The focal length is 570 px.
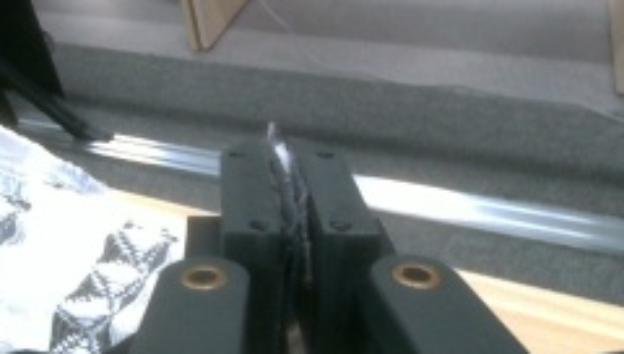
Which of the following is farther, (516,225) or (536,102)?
(536,102)

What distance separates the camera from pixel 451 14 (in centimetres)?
178.8

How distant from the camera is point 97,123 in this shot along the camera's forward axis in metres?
1.516

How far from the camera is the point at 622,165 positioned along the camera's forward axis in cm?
132.2

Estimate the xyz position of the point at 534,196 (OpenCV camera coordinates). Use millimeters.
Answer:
(458, 38, 1276)

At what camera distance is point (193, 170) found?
135.2cm

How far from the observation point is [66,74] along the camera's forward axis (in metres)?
1.696

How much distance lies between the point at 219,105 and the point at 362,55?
17.47 inches

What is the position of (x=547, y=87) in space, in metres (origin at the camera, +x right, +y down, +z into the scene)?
(0.583, -0.229, 1.521)

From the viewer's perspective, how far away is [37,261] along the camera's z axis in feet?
0.362

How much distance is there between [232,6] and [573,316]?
1607 millimetres

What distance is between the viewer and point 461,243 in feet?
3.942

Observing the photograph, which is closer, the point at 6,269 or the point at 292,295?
the point at 292,295

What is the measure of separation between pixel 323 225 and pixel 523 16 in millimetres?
1850

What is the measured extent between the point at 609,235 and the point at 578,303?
87.8 centimetres

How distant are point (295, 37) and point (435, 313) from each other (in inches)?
68.42

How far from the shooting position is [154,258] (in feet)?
0.365

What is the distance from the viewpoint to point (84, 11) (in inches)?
76.89

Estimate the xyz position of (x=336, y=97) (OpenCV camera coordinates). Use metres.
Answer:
(0.061, -0.213, 1.534)

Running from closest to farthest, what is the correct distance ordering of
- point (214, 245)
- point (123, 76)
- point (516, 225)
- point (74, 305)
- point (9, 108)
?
point (214, 245), point (74, 305), point (516, 225), point (9, 108), point (123, 76)

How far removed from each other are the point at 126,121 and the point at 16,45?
13.73 inches

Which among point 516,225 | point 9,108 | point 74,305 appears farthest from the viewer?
point 9,108

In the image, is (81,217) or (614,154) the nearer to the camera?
(81,217)
